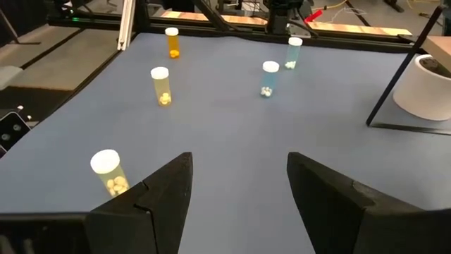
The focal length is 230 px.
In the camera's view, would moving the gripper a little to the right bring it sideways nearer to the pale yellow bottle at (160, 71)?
no
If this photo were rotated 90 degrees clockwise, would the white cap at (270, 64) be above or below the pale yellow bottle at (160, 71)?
below
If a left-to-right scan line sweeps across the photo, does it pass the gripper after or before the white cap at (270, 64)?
before
